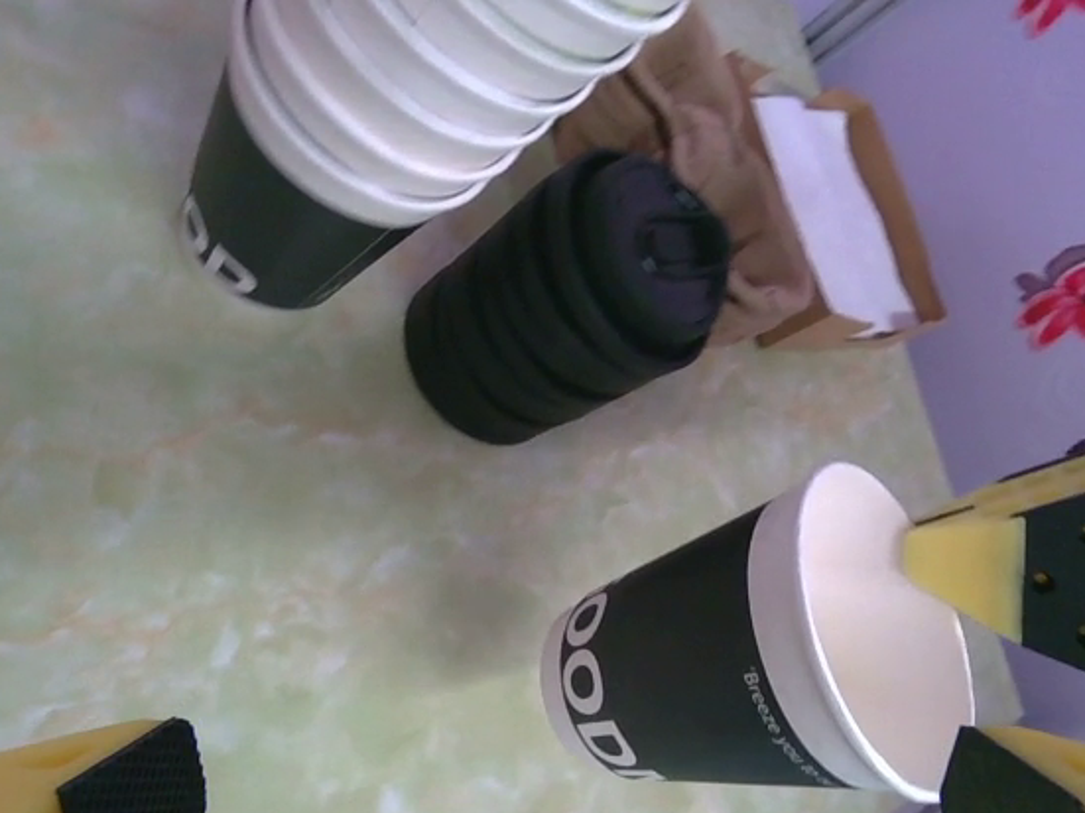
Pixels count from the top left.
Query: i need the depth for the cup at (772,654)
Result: Roughly 18.4cm.
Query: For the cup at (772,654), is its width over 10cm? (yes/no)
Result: No.
